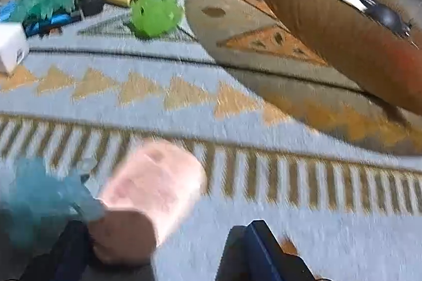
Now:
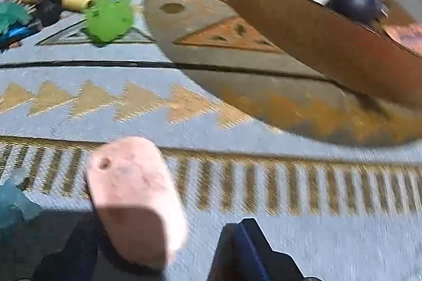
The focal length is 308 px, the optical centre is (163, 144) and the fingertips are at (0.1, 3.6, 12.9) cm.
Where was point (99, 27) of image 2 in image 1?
[144, 22]
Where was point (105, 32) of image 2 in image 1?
[150, 27]
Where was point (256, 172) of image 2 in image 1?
[298, 169]
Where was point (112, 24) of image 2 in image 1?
[157, 20]
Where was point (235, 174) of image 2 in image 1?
[280, 169]
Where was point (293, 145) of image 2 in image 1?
[329, 147]
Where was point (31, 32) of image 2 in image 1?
[73, 20]
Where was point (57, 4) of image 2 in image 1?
out of view
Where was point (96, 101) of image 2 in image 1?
[142, 91]
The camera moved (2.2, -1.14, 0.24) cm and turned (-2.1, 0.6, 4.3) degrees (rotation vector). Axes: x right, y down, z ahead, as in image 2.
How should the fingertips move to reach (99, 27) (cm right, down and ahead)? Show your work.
Same point in image 1: (144, 22)
Lens distortion: too large to triangulate
Estimated depth: about 19.0 cm
Right of the camera: about -4.2 cm
Down from the camera: about -7.8 cm
From the fingertips = (right, down, depth) - fingertips = (-4.2, -7.8, 19.0) - (0.1, 3.6, 12.9) = (-4.3, -11.4, 6.1) cm
Would the fingertips close on that exact spot? no
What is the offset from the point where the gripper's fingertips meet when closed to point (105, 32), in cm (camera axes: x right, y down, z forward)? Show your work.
Same point in image 1: (150, 27)
Lens distortion: too large to triangulate
Estimated depth: about 18.9 cm
Right of the camera: about -3.8 cm
Down from the camera: about -7.4 cm
From the fingertips = (right, down, depth) - fingertips = (-3.8, -7.4, 18.9) - (0.1, 3.6, 12.9) = (-3.9, -11.0, 6.0) cm
Would the fingertips close on that exact spot? no
